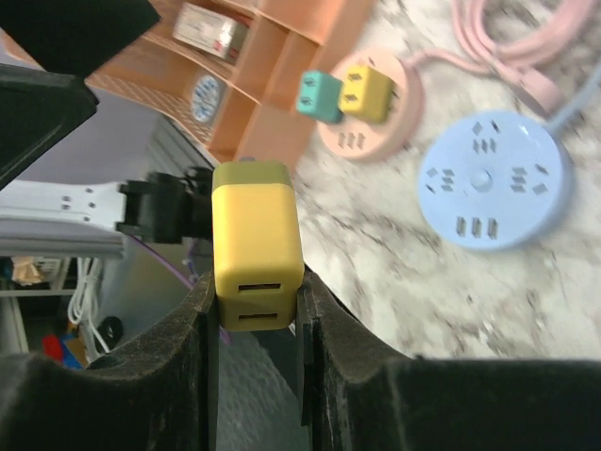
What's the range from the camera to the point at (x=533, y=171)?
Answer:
29 cm.
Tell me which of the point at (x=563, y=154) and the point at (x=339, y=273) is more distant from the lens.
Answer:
The point at (x=339, y=273).
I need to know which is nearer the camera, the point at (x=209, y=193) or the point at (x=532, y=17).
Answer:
The point at (x=532, y=17).
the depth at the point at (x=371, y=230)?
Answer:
42 cm.
